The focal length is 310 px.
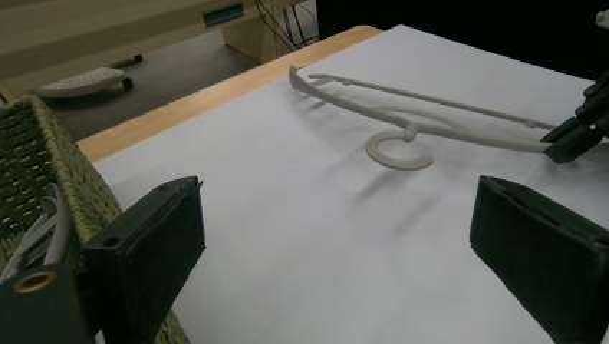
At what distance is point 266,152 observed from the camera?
14.88 inches

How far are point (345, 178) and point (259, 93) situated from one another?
0.710ft

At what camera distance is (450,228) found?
0.290 meters

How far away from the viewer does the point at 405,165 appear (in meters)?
0.352

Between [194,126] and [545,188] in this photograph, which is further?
[194,126]

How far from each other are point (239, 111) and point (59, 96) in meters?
1.614

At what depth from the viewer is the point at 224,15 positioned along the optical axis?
1.489 m

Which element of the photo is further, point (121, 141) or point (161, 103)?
point (161, 103)

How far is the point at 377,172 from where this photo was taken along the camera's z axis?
0.347 metres

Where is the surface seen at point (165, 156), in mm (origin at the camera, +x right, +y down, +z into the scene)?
(-169, -18, 377)

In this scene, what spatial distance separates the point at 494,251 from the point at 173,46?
7.747ft

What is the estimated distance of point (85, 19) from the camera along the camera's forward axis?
1121mm

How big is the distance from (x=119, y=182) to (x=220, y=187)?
118 millimetres

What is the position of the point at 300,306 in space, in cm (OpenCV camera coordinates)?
(-0.3, 10.6, 24.5)

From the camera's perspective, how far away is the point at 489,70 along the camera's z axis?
50.1 centimetres

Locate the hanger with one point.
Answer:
(402, 118)

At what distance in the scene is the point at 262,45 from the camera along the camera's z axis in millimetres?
1765
